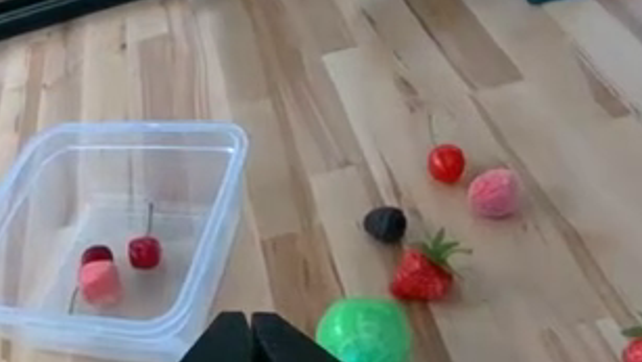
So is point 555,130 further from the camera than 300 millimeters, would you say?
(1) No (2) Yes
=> 2
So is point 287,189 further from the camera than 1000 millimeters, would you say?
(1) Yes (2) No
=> 2
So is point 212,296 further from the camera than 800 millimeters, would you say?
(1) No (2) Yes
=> 1
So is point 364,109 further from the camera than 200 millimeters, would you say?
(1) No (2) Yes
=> 2
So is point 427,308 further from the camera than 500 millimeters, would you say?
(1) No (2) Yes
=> 1
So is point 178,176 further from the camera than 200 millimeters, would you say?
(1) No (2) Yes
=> 2
